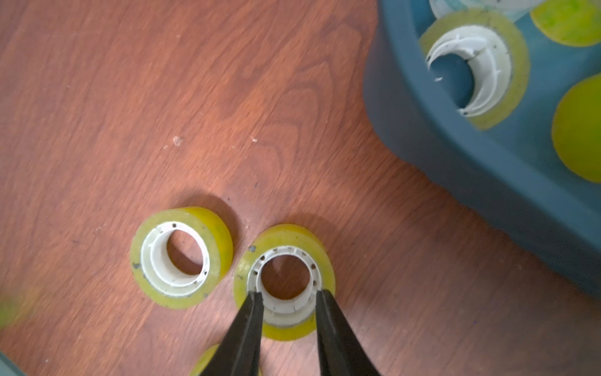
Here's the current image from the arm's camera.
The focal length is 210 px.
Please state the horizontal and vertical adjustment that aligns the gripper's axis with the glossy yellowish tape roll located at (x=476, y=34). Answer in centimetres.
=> 8.0 right; 10.2 up
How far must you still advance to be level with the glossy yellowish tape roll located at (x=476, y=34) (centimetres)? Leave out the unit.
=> 4.8
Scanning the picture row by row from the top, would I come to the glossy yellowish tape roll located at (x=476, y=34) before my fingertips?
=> yes
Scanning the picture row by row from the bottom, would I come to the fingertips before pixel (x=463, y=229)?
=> yes
